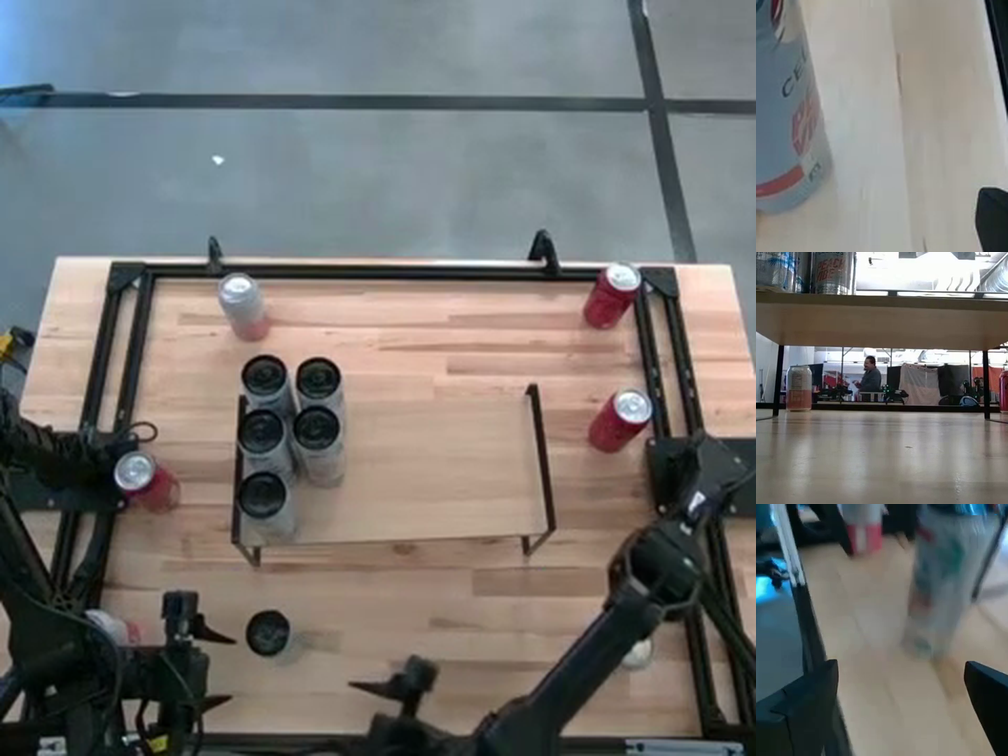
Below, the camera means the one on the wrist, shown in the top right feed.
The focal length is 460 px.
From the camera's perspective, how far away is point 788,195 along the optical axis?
190mm

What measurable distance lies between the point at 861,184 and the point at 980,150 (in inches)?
2.34

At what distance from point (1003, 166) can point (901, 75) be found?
0.220 ft

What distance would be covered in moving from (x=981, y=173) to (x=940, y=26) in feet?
0.28

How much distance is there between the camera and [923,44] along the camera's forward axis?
0.25 meters

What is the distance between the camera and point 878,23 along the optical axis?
0.839ft

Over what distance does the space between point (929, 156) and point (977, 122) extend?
0.100 feet

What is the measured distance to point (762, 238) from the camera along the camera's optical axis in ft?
0.67

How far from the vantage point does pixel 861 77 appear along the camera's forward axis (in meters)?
0.24

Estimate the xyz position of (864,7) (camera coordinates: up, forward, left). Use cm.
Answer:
(6.7, 26.0, 1.1)

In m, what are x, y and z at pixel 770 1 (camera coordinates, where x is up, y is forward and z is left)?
(0.027, 0.096, 0.024)

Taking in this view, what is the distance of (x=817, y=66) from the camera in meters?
0.24

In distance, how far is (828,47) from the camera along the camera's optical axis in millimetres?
248

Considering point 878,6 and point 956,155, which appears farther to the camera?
point 878,6

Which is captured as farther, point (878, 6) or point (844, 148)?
point (878, 6)

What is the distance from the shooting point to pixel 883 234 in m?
0.21

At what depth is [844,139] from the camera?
0.23 metres

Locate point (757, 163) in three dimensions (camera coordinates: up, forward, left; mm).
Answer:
(-13, 150, 42)

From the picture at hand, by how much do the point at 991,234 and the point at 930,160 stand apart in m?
0.12

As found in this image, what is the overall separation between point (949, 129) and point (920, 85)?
2.7 cm
